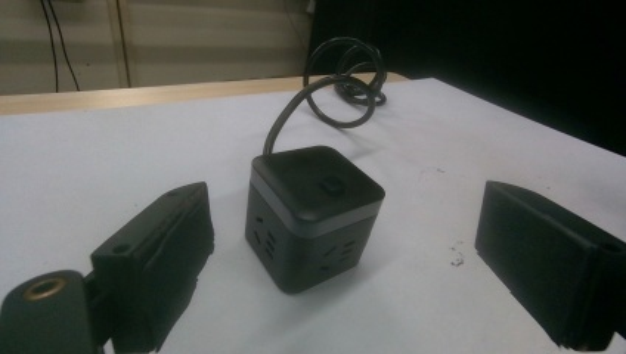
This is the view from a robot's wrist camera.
Between point (52,75) and point (440,111), the nearer to the camera turns out to be point (440,111).
As the crow flies, point (55,68) to point (203,112) is 47 inches.
Seen from the camera, of point (118,62) and point (203,112) the further one is point (118,62).
Looking through the camera, point (55,68) is about 45 inches away.
